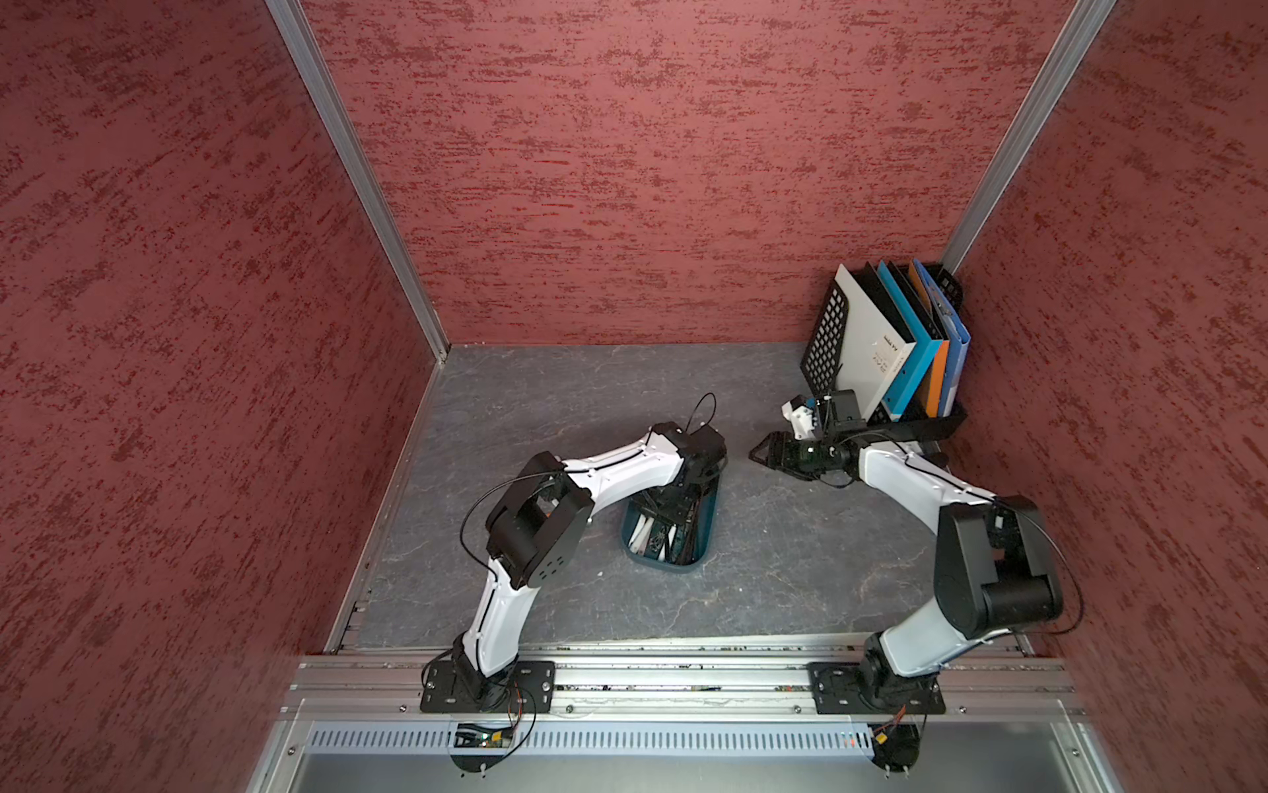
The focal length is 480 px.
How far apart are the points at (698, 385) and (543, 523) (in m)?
0.684
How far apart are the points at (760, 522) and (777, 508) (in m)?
0.048
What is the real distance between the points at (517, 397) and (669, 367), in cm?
37.8
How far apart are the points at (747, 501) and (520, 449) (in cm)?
49.0
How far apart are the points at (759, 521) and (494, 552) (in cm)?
55.2
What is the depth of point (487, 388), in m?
1.147
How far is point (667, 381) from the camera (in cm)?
116.7
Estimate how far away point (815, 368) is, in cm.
112.4
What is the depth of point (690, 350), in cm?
123.3
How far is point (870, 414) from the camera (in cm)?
97.2
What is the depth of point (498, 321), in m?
1.207
